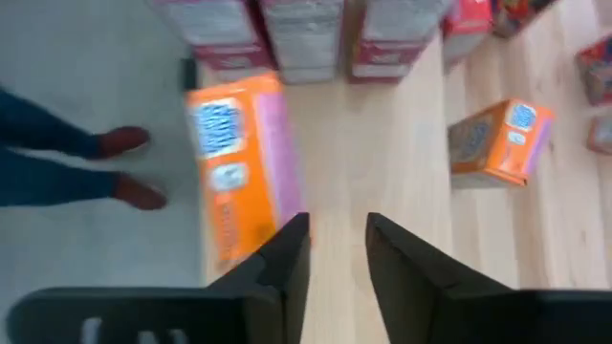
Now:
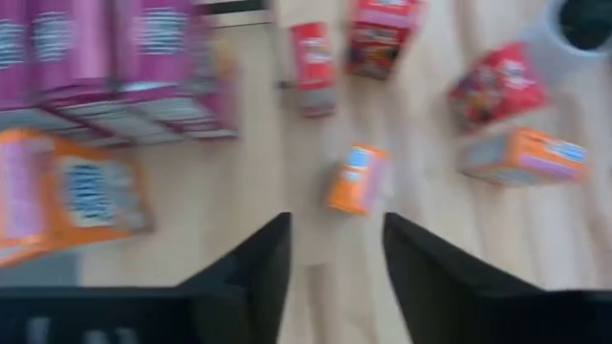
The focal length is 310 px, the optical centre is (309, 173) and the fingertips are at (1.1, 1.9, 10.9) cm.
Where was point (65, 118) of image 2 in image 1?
[254, 23]
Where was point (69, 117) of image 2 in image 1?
[261, 21]
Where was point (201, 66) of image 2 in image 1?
out of view
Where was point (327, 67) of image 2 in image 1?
[484, 8]
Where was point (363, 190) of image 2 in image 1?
[526, 154]
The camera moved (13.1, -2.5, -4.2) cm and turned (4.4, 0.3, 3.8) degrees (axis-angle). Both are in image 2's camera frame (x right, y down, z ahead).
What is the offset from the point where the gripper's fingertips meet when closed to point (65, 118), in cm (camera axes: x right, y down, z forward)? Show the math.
Same point in image 1: (254, 23)
Lens distortion: small
With the camera's turn undone = (254, 23) rotated by (-4.4, -0.3, -3.8) degrees = (245, 55)
Shift in x = 245 - 65 = 180 px
Pixels from centre = 245 - 309 = -64 px
Depth = (focal length * move right - pixels from centre * move ahead) / shift = (310 * 13.1 - (-64) * (-4.2)) / 180 = (4061 - 268.8) / 180 = 3792.2 / 180 = 21.1 cm
Right of the camera ~ -16.9 cm
Down from the camera ~ -3.8 cm
From the fingertips = (right, down, depth) - fingertips = (-16.9, -3.8, 21.1) - (1.1, 1.9, 10.9) = (-18.0, -5.7, 10.2) cm
Between the fingers? no
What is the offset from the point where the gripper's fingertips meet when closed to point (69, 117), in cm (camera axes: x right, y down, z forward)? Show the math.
Same point in image 1: (261, 21)
Lens distortion: small
With the camera's turn undone = (261, 21) rotated by (-4.4, -0.3, -3.8) degrees = (252, 53)
Shift in x = 252 - 69 = 183 px
Pixels from centre = 252 - 309 = -57 px
Depth = (focal length * move right - pixels from centre * move ahead) / shift = (310 * 13.1 - (-57) * (-4.2)) / 183 = (4061 - 239.4) / 183 = 3821.6 / 183 = 20.9 cm
Right of the camera ~ -16.5 cm
Down from the camera ~ -3.9 cm
From the fingertips = (right, down, depth) - fingertips = (-16.5, -3.9, 20.9) - (1.1, 1.9, 10.9) = (-17.6, -5.8, 10.0) cm
Between the fingers? no
